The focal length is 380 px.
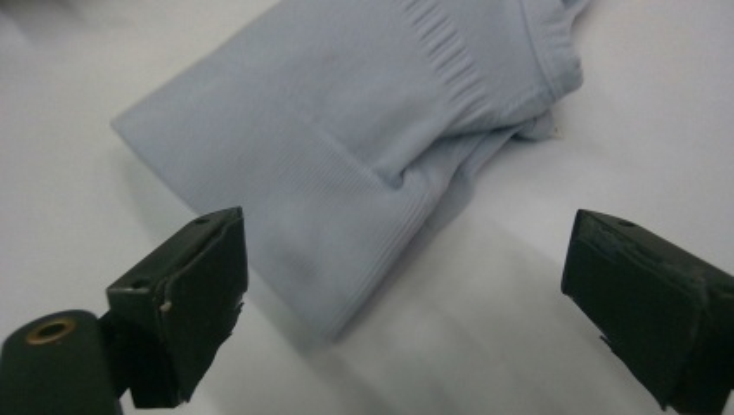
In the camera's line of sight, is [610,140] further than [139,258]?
Yes

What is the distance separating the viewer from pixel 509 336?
0.419 ft

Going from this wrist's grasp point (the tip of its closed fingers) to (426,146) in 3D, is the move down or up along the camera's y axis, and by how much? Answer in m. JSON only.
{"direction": "up", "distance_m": 0.032}

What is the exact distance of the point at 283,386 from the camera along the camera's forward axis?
0.122 m

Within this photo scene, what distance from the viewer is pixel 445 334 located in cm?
12.9

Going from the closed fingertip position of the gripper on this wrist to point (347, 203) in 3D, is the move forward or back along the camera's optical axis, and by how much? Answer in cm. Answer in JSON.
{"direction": "forward", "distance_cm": 3.9}

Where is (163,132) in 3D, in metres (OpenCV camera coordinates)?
(-0.094, -0.035, 0.174)

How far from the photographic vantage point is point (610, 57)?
21.9 cm

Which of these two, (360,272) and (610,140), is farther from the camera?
(610,140)

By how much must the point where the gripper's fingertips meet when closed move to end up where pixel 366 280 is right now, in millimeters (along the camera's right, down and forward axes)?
(-9, 20, 22)

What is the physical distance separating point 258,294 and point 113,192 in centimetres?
9.6

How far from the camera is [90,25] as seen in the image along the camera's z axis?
0.279m

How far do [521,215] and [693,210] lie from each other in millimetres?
70

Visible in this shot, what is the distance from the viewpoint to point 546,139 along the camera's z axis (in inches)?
7.19

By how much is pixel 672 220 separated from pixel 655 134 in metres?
0.053

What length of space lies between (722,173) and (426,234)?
135 mm

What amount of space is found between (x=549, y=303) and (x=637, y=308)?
0.067 metres

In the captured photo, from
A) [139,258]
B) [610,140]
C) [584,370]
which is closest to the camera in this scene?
[584,370]

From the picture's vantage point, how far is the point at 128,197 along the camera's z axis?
0.574ft

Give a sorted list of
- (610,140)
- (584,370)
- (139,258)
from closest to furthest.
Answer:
(584,370) → (139,258) → (610,140)

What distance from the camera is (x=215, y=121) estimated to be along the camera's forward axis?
17.2cm

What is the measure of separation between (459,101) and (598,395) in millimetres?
119

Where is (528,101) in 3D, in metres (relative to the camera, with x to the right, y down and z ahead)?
(0.071, -0.046, 0.163)

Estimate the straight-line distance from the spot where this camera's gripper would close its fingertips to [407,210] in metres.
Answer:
0.036

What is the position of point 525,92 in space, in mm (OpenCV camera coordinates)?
(69, -50, 163)

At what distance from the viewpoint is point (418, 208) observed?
0.148 metres
